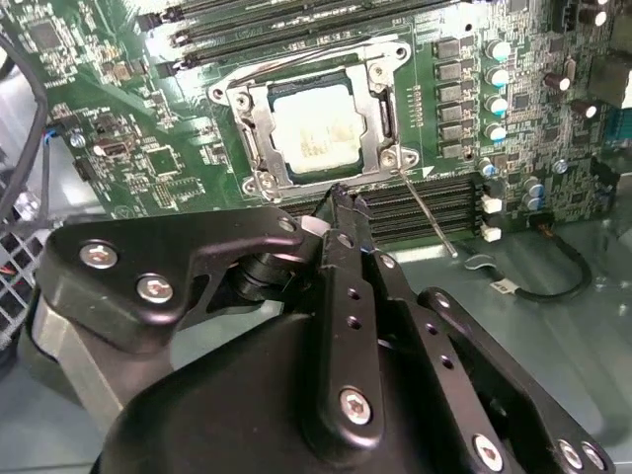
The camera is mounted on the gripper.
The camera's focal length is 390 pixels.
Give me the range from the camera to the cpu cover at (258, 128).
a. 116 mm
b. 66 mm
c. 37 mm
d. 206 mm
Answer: d
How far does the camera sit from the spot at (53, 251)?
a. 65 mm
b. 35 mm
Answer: a
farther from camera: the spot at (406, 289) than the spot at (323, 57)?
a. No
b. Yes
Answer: a
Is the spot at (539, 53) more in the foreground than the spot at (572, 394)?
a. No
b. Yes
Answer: a
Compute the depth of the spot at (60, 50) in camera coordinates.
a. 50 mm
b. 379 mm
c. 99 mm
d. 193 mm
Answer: d
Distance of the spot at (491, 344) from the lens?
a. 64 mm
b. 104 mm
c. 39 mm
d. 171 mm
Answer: b
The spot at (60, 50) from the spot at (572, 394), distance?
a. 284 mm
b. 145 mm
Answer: a
